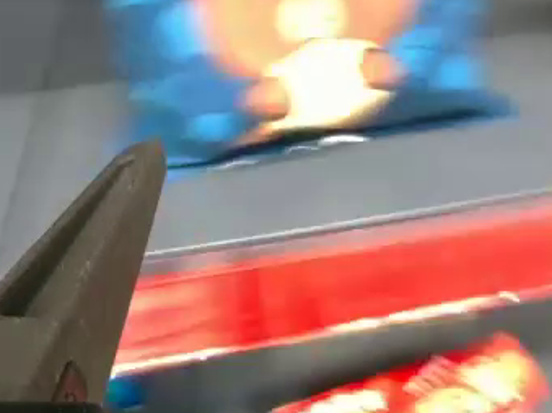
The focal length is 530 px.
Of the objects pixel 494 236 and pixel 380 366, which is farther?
pixel 380 366

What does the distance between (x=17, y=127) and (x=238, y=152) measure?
0.121 metres

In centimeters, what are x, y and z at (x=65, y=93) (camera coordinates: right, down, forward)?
(-11.6, -6.3, 30.6)

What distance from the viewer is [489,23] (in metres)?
0.330

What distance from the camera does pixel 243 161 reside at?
257 millimetres

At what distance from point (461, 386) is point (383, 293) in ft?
1.011

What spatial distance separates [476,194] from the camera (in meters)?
0.233

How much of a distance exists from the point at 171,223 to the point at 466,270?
133 mm

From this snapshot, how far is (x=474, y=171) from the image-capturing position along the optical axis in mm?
242

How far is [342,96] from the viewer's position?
229 mm

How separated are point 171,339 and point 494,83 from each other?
0.215 m

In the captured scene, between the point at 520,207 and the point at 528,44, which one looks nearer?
the point at 520,207

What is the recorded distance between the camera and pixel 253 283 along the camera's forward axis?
0.229 meters

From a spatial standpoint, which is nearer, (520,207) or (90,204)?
(90,204)

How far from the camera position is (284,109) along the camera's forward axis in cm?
22.6

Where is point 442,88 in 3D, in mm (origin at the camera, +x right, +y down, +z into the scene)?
(77, -55, 238)

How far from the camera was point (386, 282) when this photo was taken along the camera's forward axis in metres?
0.236

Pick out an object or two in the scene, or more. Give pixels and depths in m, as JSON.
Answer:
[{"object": "blue snack bag", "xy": [297, 20], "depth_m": 0.210}]
